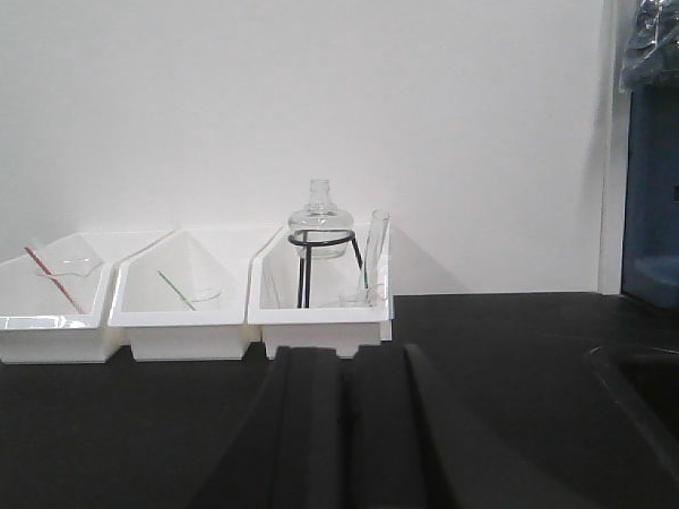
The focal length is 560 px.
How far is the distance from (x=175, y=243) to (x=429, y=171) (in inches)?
14.45

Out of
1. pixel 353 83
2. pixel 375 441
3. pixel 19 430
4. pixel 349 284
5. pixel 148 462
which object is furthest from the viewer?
pixel 353 83

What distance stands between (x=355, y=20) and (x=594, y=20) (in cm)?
31.0

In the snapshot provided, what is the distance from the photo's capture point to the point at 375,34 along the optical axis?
74.2 centimetres

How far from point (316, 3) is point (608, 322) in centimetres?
55.0

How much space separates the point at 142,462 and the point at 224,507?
43.7 centimetres

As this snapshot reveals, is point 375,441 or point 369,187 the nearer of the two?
point 375,441

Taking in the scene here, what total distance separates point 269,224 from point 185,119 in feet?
0.620

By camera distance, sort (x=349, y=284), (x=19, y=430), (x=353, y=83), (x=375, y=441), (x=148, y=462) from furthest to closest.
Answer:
1. (x=353, y=83)
2. (x=349, y=284)
3. (x=19, y=430)
4. (x=148, y=462)
5. (x=375, y=441)

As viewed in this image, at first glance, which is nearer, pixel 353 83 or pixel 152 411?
pixel 152 411

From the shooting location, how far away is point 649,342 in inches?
24.53

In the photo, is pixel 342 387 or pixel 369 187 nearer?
pixel 342 387

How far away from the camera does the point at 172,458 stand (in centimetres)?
46.0

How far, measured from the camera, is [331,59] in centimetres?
75.4

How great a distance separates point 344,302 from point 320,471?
2.021 feet

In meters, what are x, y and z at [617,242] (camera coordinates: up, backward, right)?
(0.016, -0.766, 0.380)

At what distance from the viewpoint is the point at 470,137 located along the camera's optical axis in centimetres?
76.4

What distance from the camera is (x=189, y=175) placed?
2.649 feet

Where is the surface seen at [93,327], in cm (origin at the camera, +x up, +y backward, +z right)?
(-7.9, -61.8, -26.7)

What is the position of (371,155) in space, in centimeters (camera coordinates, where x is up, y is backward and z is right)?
(13.9, -78.0, 4.5)

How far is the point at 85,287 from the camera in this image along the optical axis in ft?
2.515

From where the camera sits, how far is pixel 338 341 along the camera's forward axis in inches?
24.43

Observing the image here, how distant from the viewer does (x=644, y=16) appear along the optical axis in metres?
0.639
